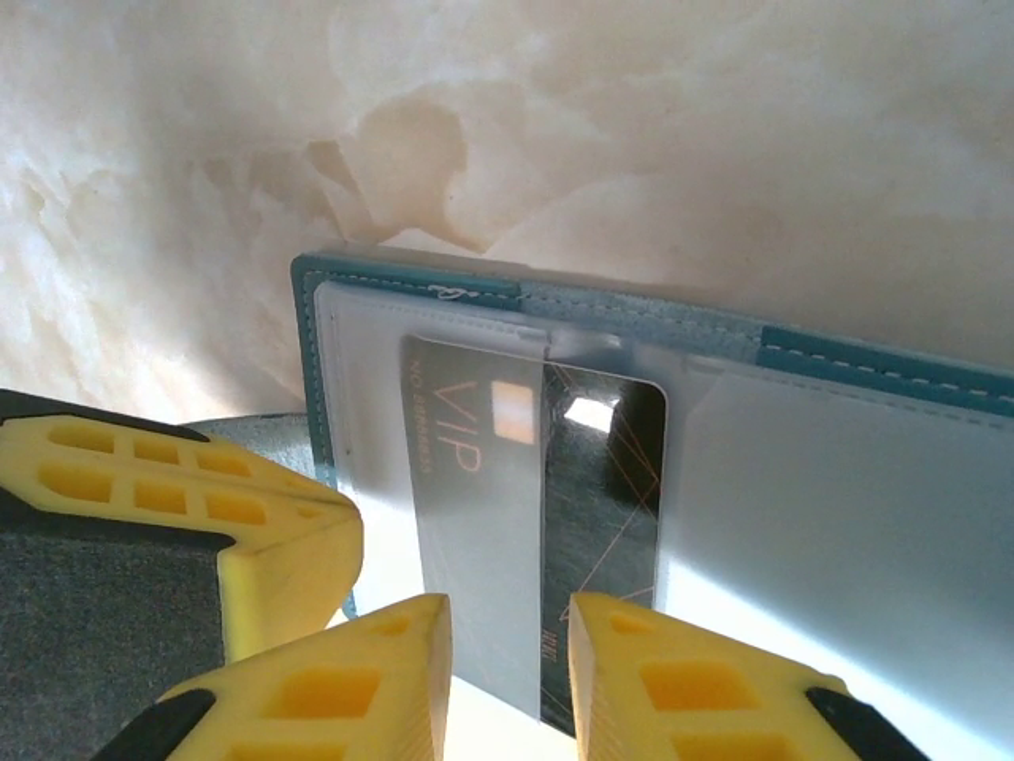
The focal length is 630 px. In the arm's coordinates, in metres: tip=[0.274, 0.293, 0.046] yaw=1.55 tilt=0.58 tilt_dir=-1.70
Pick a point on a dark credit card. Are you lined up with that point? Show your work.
Dark credit card: pixel (561, 436)
Going straight down, the gripper lands at: (587, 536)
Offset right in the picture ≈ -0.006 m
Offset up in the picture ≈ 0.019 m
Picture right, in the arm's axes = (cos(yaw), sin(yaw)) = (cos(1.55), sin(1.55)) = (0.021, 1.000)
Picture up, in the arm's axes = (-sin(yaw), cos(yaw)) = (-1.000, 0.021)
Move = offset right × picture right + offset up × picture up = -0.006 × (0.021, 1.000) + 0.019 × (-1.000, 0.021) = (-0.019, -0.006) m
New position = tip + move = (0.274, 0.293) + (-0.019, -0.006) = (0.255, 0.287) m
Length of the move = √((-0.019)² + (-0.006)²) = 0.01992 m
Lined up (within 0.02 m)? 0.01992 < 0.02, so yes
